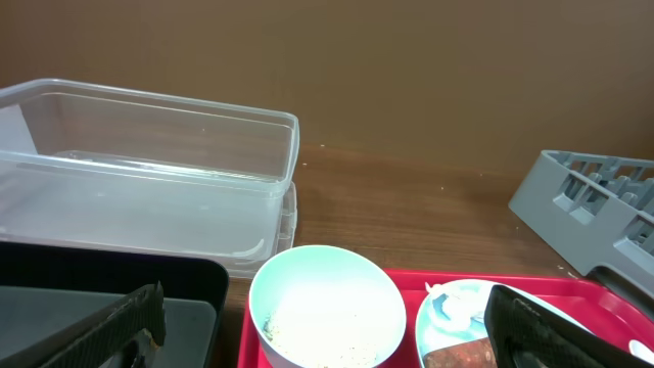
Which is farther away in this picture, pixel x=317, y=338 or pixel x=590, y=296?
Pixel x=590, y=296 is the more distant one.
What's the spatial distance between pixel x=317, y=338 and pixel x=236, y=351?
Just about 62 mm.
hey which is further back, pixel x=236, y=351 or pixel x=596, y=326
Pixel x=596, y=326.
